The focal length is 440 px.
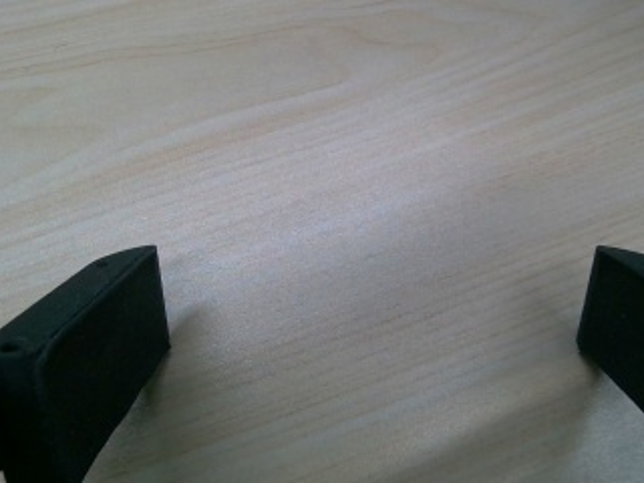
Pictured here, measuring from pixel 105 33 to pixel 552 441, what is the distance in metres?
0.17

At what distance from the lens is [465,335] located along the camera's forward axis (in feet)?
0.33

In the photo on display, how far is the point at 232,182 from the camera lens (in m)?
0.12

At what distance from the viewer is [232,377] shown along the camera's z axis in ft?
0.32

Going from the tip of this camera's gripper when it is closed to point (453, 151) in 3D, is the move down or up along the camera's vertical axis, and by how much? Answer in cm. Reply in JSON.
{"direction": "up", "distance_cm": 3.1}

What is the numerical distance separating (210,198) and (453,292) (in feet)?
0.22

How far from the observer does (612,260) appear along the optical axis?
7.8 cm

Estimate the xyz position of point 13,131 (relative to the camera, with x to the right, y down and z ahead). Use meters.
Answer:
(-0.090, -0.032, 0.128)

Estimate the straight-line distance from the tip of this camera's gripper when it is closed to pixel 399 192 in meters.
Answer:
0.02

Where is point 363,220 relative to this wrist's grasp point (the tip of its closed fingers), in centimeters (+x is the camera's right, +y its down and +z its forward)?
(-0.3, -1.2, 0.1)

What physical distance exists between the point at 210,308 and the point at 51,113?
0.266 ft

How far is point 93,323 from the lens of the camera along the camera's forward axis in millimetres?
67

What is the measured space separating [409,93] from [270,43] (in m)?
0.05

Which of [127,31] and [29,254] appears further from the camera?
[127,31]

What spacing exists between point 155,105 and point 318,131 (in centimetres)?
5.0

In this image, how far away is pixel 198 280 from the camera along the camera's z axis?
0.350 feet

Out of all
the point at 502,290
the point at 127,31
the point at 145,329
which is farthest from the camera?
the point at 127,31

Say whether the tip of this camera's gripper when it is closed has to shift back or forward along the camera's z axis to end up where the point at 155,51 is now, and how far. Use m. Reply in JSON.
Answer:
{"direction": "forward", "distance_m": 0.029}

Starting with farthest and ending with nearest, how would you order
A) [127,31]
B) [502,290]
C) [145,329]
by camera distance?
[127,31]
[502,290]
[145,329]

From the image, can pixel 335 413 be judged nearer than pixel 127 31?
Yes

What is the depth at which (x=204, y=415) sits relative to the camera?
3.66 inches

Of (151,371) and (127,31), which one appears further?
(127,31)

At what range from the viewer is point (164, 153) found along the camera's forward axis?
0.404 feet

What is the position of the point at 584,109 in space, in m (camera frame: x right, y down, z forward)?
(0.078, -0.039, 0.126)

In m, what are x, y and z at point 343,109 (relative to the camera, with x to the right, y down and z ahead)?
(0.006, -0.039, 0.128)

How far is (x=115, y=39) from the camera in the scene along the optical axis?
14.5cm
